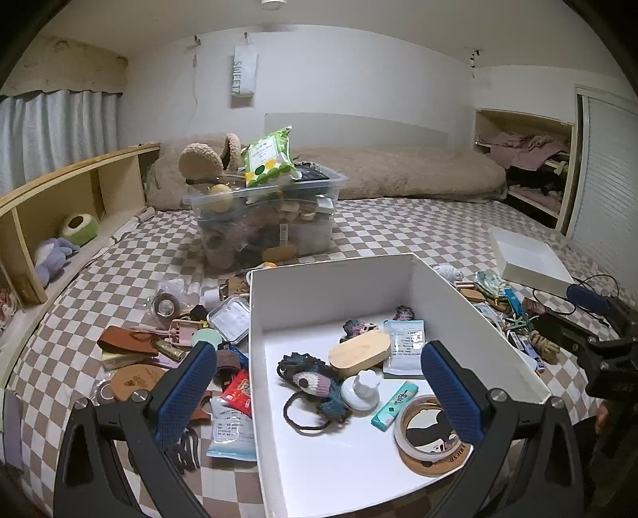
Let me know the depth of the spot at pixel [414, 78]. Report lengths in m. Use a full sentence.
The camera sees the spot at pixel [414, 78] at a depth of 1.038 m.
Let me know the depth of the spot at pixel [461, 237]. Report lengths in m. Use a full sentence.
The camera sees the spot at pixel [461, 237] at a depth of 0.737 m.
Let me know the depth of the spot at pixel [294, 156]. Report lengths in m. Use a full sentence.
The camera sees the spot at pixel [294, 156] at a depth of 1.058 m.
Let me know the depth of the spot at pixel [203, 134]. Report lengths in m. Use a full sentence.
The camera sees the spot at pixel [203, 134] at a depth of 1.016 m.
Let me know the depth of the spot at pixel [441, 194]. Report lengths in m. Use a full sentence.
The camera sees the spot at pixel [441, 194] at a depth of 1.064 m.
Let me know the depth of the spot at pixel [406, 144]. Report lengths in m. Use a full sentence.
The camera sees the spot at pixel [406, 144] at a depth of 1.263 m.
